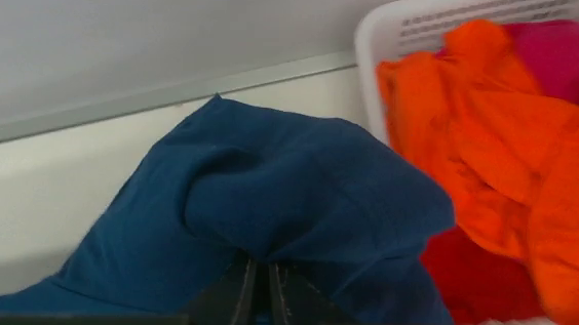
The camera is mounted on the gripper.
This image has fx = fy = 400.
The basket at column 467, row 6: left or right of the hand?
(A) right
(B) left
A
How far should I advance the hand so its fingertips are level with the basket at column 467, row 6?
(A) 296 mm
(B) 591 mm
A
